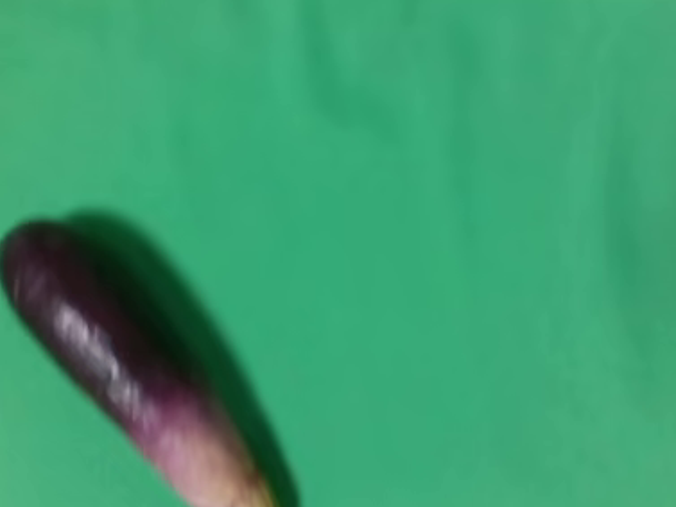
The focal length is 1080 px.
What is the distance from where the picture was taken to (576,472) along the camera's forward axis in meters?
0.395

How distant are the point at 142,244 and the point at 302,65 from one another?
9.4 cm

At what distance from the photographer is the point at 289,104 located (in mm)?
423

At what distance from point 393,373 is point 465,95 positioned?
0.355 ft

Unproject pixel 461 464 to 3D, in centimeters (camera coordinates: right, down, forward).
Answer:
(4.6, 7.8, 40.1)

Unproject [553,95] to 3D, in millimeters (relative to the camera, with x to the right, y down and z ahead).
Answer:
(80, -59, 408)

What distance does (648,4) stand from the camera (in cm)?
40.6

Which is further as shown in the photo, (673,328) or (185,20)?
(185,20)

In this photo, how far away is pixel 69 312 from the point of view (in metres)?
0.387

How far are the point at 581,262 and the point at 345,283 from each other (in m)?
0.088

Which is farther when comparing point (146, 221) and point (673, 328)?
point (146, 221)

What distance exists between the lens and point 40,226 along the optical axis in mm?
401

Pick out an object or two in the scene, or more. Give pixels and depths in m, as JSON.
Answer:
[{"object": "eggplant", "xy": [128, 369], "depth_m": 0.385}]

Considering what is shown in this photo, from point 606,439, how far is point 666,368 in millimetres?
33

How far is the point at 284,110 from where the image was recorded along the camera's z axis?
16.68 inches

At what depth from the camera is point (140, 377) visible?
38.6cm

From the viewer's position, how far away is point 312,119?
0.422 m
